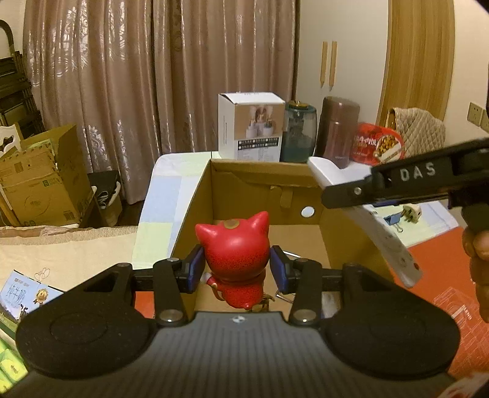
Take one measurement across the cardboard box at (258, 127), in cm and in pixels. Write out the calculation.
Actual size ≈ 16.5 cm
Opposite edges: (218, 127), (282, 127)
Size in pixels = 282 − 218 = 64 px
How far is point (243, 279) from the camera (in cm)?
13.9
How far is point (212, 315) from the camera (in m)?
0.06
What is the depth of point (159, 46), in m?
1.03
